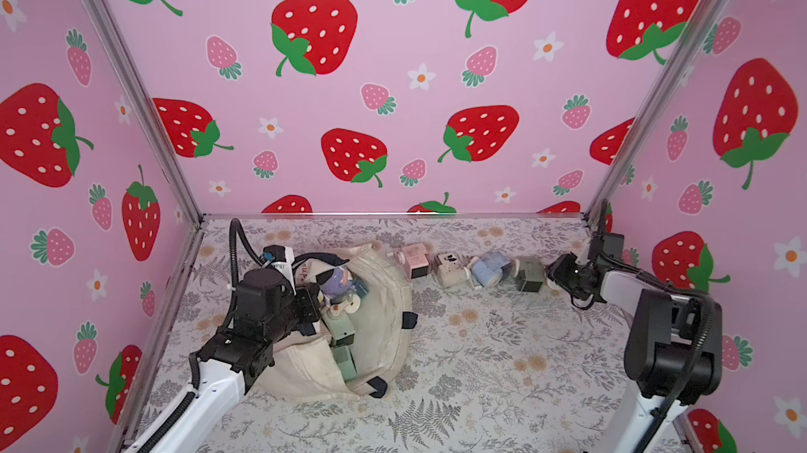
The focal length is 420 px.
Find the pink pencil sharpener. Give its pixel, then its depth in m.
(416, 254), 1.076 m
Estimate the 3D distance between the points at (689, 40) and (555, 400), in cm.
80.0
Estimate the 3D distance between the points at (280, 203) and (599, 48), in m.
0.89
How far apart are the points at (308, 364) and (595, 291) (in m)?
0.55
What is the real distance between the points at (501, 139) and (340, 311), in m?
0.60
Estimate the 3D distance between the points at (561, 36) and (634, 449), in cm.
80.3
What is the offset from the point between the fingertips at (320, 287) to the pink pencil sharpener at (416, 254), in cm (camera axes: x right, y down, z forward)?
21.6, -6.5, 25.5
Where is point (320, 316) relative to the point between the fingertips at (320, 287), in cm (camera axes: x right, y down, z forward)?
1.3, 4.5, -9.6
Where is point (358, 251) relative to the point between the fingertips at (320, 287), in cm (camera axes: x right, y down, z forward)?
7.5, -7.2, 5.5
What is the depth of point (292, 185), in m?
1.19
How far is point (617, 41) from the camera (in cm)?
89.4
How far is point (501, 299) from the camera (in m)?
1.06
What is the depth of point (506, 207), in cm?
125.6
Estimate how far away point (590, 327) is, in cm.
100.5
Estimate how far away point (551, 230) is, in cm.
120.9
